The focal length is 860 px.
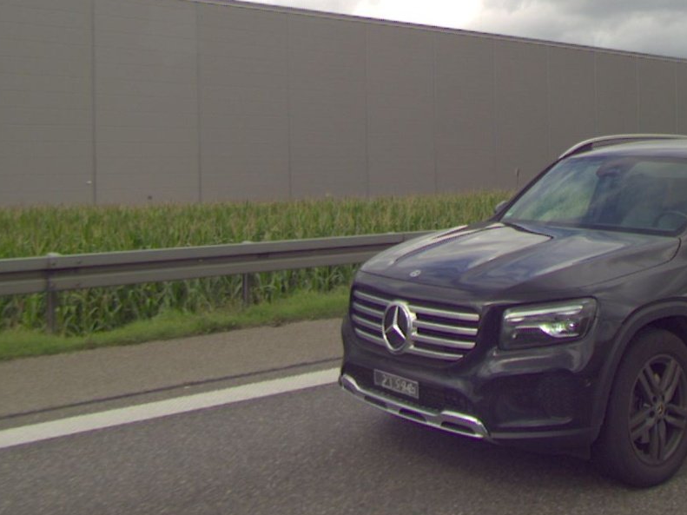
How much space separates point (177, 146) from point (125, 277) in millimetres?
53266

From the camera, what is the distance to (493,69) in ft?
253

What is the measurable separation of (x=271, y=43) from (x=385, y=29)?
10935 millimetres

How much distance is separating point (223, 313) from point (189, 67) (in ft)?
155

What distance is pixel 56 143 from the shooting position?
55.4m

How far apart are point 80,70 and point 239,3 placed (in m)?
12.6

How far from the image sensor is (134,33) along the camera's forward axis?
57.7 meters

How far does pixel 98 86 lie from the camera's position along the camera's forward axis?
56.6 metres

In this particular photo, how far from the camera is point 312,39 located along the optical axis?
215ft

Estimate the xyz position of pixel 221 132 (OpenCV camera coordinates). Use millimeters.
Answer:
(-8649, -8614, 61886)

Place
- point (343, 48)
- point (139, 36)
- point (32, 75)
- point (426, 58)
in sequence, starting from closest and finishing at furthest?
point (32, 75)
point (139, 36)
point (343, 48)
point (426, 58)

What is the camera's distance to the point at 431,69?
72.7m

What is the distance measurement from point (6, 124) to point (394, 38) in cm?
3130

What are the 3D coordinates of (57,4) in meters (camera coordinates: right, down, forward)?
(-17.98, -15.37, 54.71)

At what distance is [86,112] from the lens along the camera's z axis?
2218 inches

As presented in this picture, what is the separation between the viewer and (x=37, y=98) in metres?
54.6

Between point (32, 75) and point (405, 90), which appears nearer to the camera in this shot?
point (32, 75)

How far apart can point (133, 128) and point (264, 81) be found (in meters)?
10.6

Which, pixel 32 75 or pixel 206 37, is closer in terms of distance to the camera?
pixel 32 75

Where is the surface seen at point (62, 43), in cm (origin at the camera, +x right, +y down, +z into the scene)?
(-1768, -1306, 5516)

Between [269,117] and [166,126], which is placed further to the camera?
[269,117]

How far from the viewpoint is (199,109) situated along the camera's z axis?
199 feet

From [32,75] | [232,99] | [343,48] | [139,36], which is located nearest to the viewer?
[32,75]
